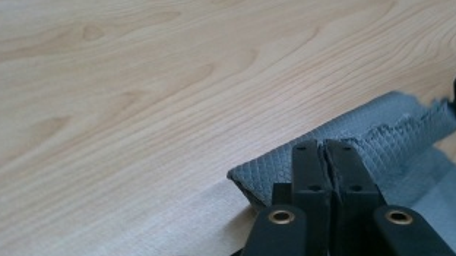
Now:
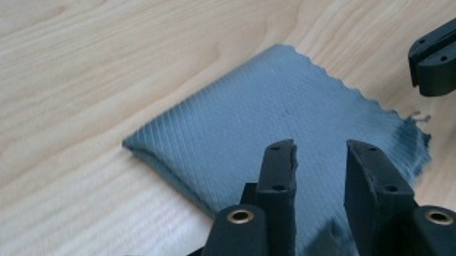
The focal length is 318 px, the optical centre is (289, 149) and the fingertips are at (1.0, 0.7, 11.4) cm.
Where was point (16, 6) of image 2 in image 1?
[168, 61]
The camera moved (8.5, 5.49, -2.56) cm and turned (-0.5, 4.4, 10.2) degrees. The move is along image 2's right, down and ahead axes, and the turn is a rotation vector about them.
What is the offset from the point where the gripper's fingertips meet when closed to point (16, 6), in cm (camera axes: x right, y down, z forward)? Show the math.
Match in image 1: (168, 61)
Lens distortion: small
Without the rotation = (168, 61) rotated by (0.5, -4.4, -10.2) degrees = (124, 81)
Shift in x = 124 − 16 = 108 px
Pixels from centre = 124 − 289 = -165 px
Depth = (focal length × move right − pixels from centre × move ahead) ÷ shift = (318 × 8.5 − (-165) × (-2.56)) ÷ 108 = (2703 − 422.4) ÷ 108 = 2280.6 ÷ 108 = 21.1 cm
Right of the camera ≈ -18.3 cm
Down from the camera ≈ -9.6 cm
From the fingertips = (right, down, depth) − fingertips = (-18.3, -9.6, 21.1) − (1.0, 0.7, 11.4) = (-19.3, -10.3, 9.7) cm
Is that point where the fingertips would close? no
